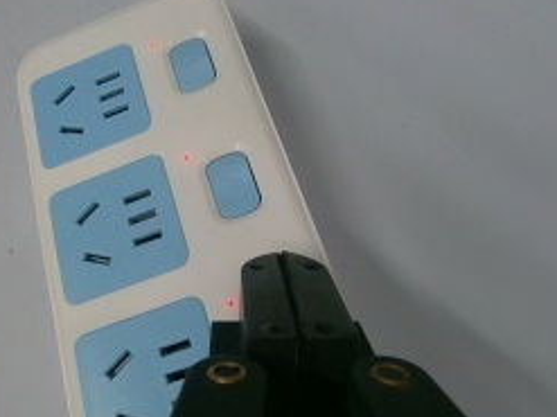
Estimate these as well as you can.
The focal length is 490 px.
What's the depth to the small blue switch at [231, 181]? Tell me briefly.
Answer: The camera is separated from the small blue switch at [231, 181] by 5 in.
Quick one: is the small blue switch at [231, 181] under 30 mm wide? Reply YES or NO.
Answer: YES
